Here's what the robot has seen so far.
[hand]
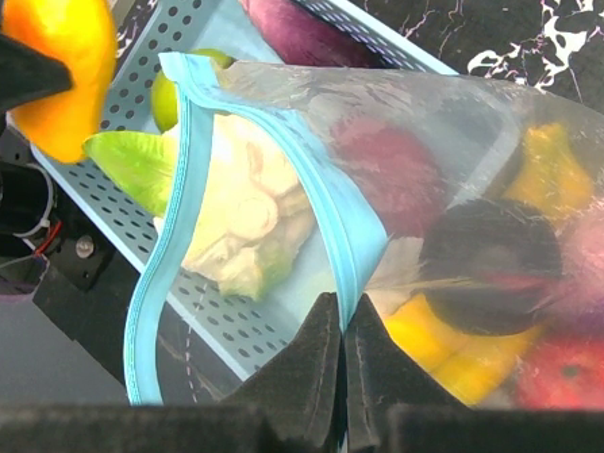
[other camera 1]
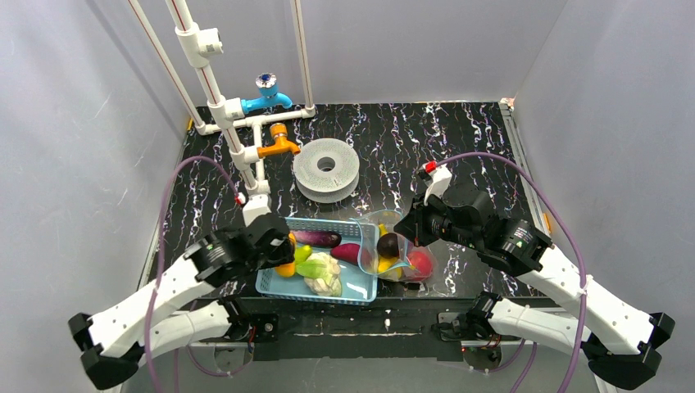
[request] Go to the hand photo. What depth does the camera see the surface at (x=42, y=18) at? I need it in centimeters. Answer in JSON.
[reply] {"value_cm": 31.3}
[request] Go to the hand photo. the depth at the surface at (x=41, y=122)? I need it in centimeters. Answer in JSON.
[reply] {"value_cm": 33.8}
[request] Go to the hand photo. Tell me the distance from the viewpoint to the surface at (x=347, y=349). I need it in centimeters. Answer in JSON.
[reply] {"value_cm": 10.6}
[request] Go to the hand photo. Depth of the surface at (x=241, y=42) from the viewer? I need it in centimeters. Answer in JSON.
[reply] {"value_cm": 46.5}
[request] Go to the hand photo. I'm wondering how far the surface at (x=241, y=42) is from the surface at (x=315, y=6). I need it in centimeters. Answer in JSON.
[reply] {"value_cm": 10.1}
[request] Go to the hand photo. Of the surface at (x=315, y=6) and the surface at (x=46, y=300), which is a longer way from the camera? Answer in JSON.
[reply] {"value": "surface at (x=46, y=300)"}
